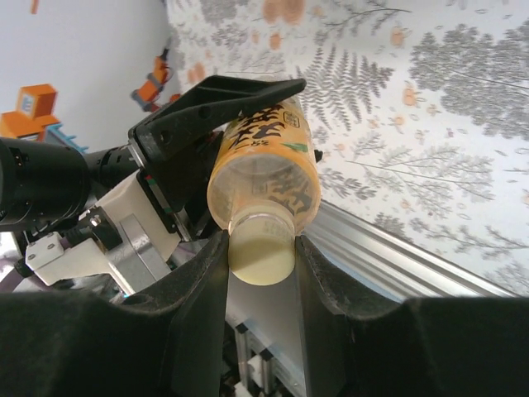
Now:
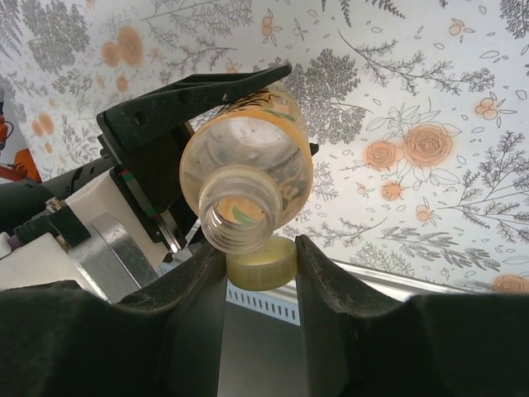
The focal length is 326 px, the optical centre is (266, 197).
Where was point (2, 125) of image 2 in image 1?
[164, 70]
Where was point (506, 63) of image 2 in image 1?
out of view
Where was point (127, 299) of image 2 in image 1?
on the gripper
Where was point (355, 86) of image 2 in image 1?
out of view
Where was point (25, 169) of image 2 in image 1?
hidden
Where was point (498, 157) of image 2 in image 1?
out of view
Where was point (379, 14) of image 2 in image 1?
out of view
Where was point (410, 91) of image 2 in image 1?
out of view
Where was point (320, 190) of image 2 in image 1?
[470, 189]
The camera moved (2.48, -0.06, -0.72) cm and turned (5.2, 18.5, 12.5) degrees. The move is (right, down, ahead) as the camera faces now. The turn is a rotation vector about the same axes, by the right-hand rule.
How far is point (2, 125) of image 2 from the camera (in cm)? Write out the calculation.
Same point in image 1: (164, 70)
Lens distortion: small
With the camera's turn undone = (164, 70) rotated by (-5.2, -18.5, -12.5) degrees = (9, 124)
Shift in x = 9 - 2 = 7 px, too small to triangulate
Depth by eye ~ 66.0 cm
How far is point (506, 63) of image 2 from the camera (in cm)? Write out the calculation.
Same point in image 1: out of view, so can't triangulate
Depth by eye ~ 24.0 cm
